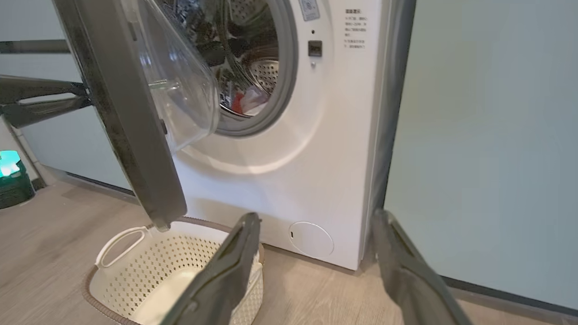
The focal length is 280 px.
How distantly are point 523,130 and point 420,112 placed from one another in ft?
0.45

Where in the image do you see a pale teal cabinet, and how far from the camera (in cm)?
(522, 111), 33.5 cm

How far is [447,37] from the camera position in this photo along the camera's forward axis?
335 mm

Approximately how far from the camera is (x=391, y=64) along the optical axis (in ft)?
1.27

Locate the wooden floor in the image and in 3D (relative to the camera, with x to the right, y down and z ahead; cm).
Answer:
(33, 290), at (-61.8, 30.8, 68.4)

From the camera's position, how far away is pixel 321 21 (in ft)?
1.32

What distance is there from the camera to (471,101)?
357 millimetres

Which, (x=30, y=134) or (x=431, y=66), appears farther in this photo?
(x=30, y=134)

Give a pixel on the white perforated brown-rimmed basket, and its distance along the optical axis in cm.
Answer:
[176, 261], 67.1 cm

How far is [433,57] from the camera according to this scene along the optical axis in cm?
35.3

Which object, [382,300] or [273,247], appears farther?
[273,247]

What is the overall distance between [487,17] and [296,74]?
272 mm

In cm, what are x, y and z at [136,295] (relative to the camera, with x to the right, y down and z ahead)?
(-32.2, 28.1, 59.7)

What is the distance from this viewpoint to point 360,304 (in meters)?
0.57

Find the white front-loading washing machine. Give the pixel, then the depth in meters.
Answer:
(326, 140), 0.478 meters

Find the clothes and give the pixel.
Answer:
(239, 104)

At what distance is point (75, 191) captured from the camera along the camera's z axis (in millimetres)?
1075

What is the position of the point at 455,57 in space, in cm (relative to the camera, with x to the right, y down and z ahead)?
(21.3, -13.4, 34.1)

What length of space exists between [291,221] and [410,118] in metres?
0.34

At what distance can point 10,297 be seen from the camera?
2.197 feet

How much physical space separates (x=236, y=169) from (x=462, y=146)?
0.44 meters
